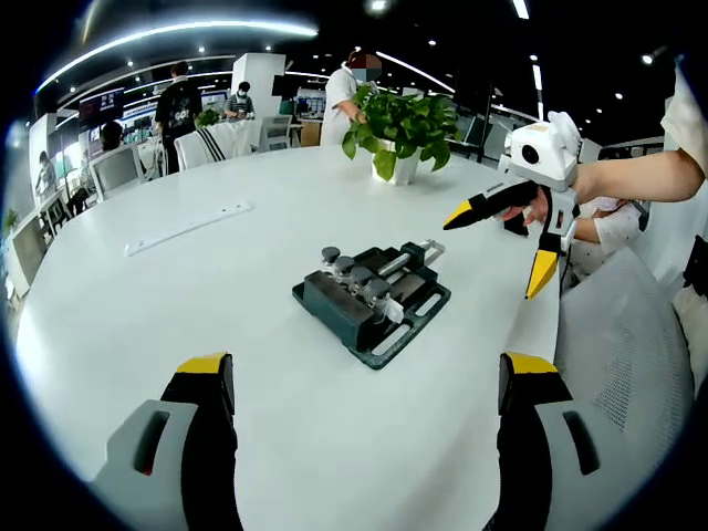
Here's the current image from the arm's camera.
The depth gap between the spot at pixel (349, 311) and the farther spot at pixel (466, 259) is 18 cm.
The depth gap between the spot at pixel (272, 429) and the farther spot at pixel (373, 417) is 2 cm.
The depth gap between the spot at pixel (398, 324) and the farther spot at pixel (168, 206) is 20 cm.
